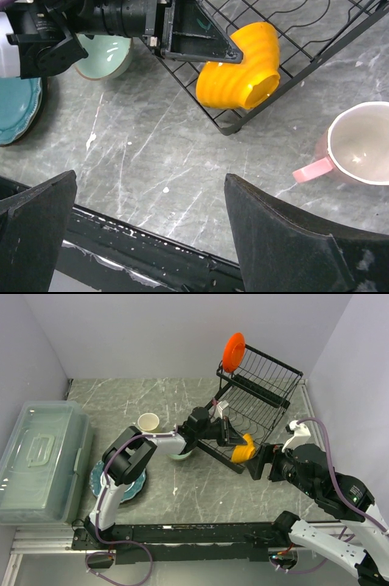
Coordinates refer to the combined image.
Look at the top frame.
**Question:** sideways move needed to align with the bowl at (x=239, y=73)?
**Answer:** Right: 9.7 centimetres

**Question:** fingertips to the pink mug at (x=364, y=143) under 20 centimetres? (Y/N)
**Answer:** N

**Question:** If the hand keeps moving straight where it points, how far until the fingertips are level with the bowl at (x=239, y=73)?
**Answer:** 17.2 centimetres

